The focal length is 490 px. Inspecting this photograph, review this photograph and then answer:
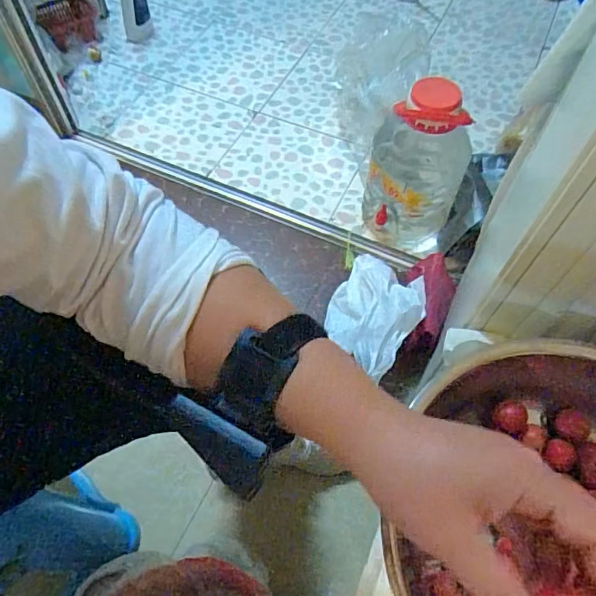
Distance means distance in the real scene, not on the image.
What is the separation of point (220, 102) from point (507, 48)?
0.802 m

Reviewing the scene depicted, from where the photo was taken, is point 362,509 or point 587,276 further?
point 362,509

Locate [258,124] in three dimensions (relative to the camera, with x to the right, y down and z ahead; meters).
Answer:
(-0.090, -0.400, 1.128)

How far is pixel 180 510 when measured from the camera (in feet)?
2.315

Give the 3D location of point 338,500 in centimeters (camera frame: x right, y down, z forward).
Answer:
(5.9, 29.0, 70.1)

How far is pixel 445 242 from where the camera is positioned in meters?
0.969

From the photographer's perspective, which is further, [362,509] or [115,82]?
[115,82]

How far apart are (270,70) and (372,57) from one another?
0.272m

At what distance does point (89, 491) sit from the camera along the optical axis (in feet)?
2.141

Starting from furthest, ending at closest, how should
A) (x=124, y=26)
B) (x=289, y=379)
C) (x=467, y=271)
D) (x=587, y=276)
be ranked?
(x=124, y=26) > (x=467, y=271) > (x=587, y=276) > (x=289, y=379)

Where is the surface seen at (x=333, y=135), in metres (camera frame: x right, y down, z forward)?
(0.083, -0.374, 1.127)

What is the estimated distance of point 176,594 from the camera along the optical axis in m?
0.476

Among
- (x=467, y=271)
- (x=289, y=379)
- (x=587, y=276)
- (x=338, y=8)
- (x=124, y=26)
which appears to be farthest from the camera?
(x=338, y=8)

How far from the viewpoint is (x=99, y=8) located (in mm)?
1175

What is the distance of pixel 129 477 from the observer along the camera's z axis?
0.730 m

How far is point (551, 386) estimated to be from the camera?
1.438ft

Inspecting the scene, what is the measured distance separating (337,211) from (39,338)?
0.735 m

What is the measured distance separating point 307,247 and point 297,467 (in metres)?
0.392

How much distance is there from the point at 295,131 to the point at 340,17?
470 millimetres

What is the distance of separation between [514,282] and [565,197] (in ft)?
0.327

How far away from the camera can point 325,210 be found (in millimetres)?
1018

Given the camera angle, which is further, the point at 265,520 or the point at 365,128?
the point at 365,128

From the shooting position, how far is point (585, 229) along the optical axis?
369mm
